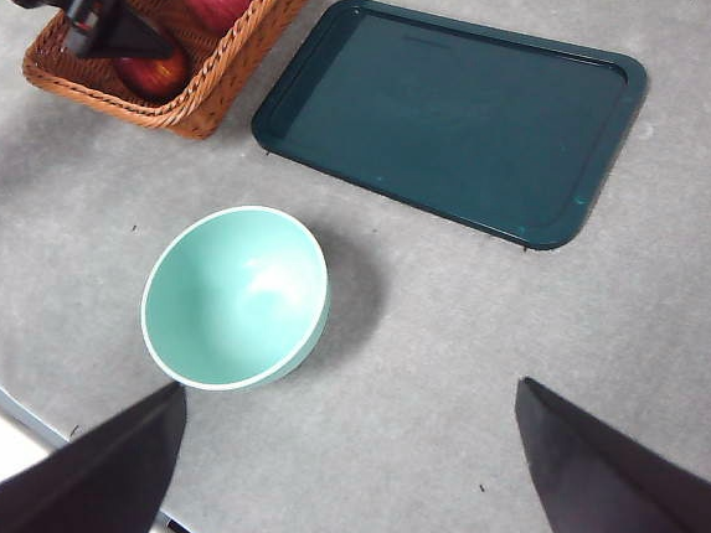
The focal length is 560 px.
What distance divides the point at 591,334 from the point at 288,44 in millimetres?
349

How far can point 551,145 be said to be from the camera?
389 millimetres

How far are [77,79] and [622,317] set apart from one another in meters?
0.48

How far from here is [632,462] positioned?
85 mm

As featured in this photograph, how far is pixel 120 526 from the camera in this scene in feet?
0.31

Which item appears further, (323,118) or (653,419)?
(323,118)

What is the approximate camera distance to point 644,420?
0.31m

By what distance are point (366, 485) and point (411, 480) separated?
26 mm

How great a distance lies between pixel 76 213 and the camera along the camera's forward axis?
0.47 meters

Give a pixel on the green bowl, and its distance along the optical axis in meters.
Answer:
(235, 298), 0.398 meters

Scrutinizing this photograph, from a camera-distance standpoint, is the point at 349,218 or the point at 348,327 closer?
the point at 348,327

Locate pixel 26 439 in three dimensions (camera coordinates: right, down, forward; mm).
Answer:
(-231, 122, 394)

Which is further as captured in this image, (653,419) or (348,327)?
(348,327)

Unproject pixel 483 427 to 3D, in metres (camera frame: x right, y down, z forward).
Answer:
(0.074, 0.094, 0.328)

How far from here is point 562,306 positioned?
0.35 m

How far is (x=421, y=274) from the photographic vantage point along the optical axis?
14.82 inches

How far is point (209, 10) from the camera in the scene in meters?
0.45

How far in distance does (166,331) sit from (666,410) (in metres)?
0.30
